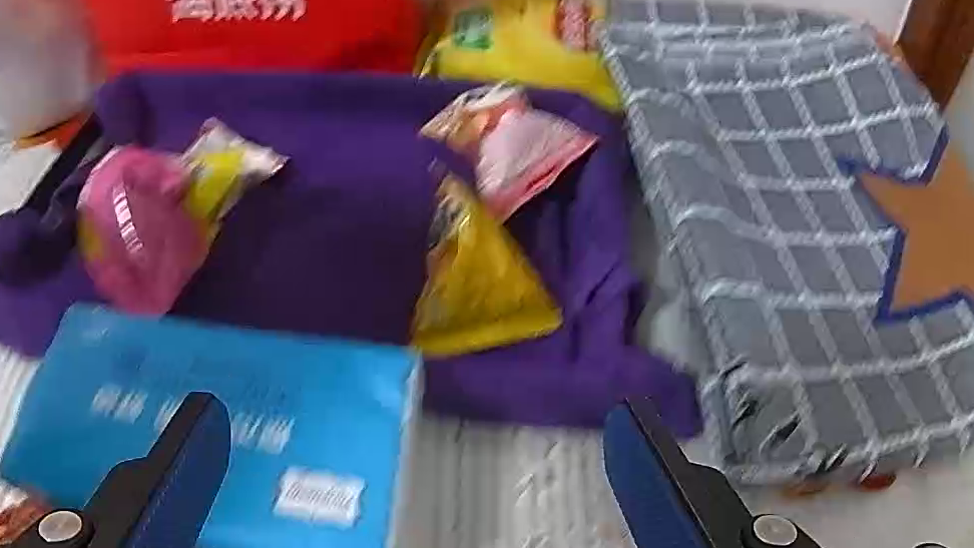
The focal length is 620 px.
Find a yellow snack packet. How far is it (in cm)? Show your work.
Location: (480, 300)
Edge pixels: (427, 263), (544, 286)
Apparent size = √((544 - 427)² + (286 - 263)²) = 119 px
Actual size ≈ 5.5 cm
Distance from the camera = focal length × actual size / apparent size = 620 × 5.5 / 119 = 28.7 cm
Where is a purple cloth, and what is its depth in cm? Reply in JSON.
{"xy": [324, 249], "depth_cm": 32.9}
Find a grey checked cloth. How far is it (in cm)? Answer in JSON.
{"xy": [747, 104], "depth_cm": 36.7}
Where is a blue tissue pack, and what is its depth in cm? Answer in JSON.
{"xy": [324, 412], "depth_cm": 20.4}
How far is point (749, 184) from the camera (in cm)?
32.2
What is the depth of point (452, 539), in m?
0.228
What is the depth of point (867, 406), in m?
0.225
